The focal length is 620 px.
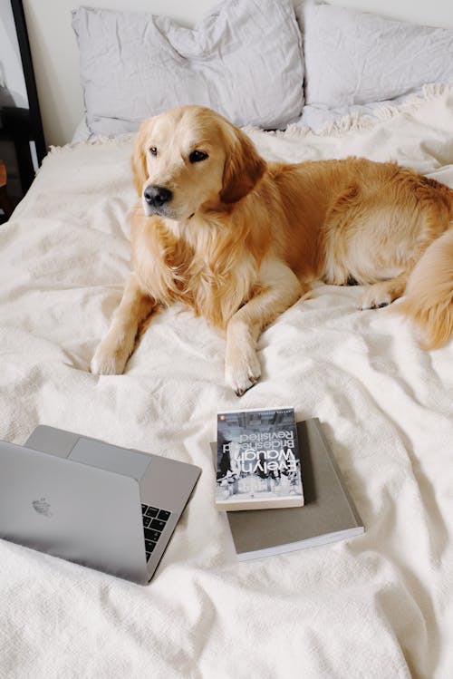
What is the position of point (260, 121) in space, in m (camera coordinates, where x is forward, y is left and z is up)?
(2.45, -0.13, 0.85)

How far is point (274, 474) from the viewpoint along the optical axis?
3.81 feet

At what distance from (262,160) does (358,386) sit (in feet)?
2.32

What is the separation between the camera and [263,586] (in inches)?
38.4

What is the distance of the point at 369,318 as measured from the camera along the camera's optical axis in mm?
1601

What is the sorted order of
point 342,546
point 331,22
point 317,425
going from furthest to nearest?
point 331,22
point 317,425
point 342,546

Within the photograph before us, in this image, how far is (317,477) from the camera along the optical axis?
1165 millimetres

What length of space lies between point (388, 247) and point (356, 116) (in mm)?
669

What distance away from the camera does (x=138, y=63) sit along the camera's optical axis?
2414mm

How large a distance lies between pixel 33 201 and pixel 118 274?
50 cm

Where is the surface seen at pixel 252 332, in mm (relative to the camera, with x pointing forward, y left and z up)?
(1617, -67, 19)

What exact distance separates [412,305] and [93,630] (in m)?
1.05

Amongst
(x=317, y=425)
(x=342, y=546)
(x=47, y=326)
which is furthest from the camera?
(x=47, y=326)

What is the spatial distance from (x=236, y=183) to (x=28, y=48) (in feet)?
5.15

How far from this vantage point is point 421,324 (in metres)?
1.51

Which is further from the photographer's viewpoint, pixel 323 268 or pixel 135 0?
pixel 135 0

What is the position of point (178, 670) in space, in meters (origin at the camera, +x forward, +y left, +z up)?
(0.87, 0.07, -0.46)

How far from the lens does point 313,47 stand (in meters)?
2.39

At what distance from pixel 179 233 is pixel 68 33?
1.49m

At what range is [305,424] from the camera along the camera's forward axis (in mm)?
1277

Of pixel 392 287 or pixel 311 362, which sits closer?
pixel 311 362

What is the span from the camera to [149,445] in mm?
1241
